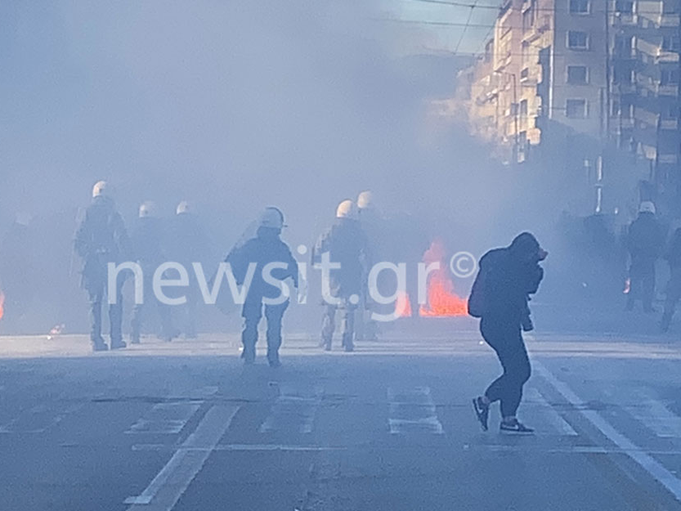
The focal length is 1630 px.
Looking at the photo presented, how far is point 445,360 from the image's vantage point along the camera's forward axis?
1834 centimetres

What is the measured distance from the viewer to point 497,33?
7672cm

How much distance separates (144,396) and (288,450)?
361cm

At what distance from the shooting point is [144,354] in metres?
18.9

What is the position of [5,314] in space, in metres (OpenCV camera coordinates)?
(-5.16, 0.91, 25.12)

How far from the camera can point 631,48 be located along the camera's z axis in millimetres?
73544

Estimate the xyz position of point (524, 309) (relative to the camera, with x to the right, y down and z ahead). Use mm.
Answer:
(1339, 393, 11810)

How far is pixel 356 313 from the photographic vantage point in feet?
69.3

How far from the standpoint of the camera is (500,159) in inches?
2512

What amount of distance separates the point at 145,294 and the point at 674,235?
24.5 ft

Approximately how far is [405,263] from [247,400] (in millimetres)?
10939

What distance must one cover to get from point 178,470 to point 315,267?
12.1 metres

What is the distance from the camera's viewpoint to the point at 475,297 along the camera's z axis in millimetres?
11888

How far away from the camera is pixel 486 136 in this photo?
71.9 metres

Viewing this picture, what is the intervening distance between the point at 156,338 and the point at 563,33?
189 ft

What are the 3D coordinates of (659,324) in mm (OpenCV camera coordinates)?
(4807, 1035, 24425)

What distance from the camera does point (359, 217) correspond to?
20371 mm
